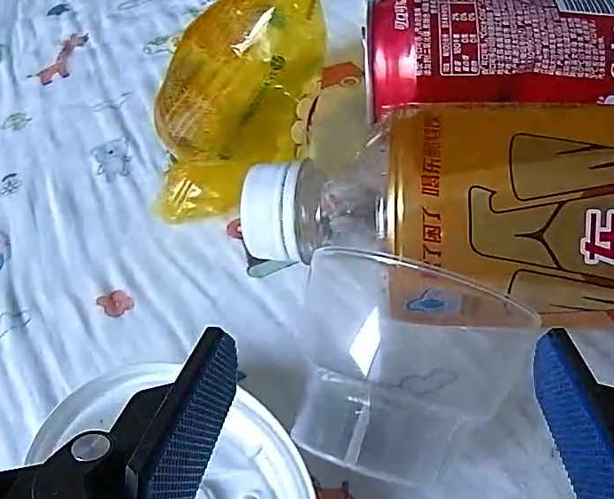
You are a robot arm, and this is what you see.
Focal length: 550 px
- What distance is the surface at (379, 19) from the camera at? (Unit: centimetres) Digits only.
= 16.7
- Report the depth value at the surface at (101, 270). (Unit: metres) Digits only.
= 0.204
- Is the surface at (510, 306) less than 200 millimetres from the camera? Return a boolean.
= true
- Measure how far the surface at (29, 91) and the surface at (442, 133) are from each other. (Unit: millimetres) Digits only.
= 247
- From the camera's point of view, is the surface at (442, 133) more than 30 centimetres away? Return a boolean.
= false
